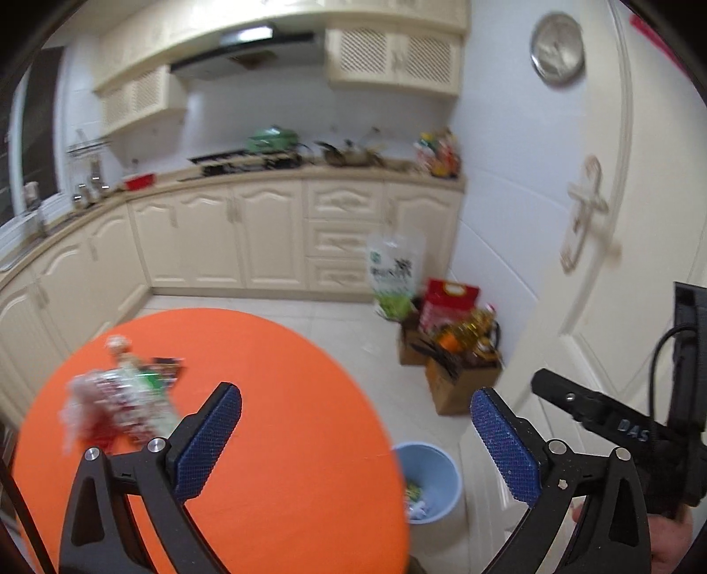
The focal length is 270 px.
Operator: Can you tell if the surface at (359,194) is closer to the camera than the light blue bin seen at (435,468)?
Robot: No.
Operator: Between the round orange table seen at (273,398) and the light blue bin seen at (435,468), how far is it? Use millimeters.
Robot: 681 mm.
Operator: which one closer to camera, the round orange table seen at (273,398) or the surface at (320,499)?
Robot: The surface at (320,499).
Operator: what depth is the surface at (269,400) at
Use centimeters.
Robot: 32.2 cm.
